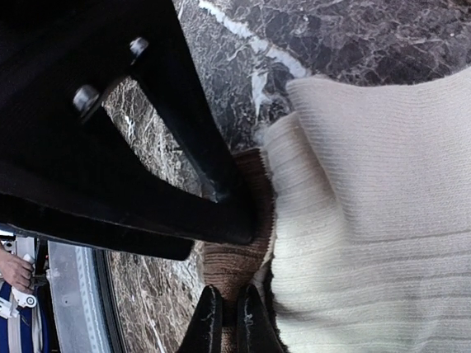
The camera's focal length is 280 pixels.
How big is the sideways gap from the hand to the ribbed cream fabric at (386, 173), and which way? Right 39mm
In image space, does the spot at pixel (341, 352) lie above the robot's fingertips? No
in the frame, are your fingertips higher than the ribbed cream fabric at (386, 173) No
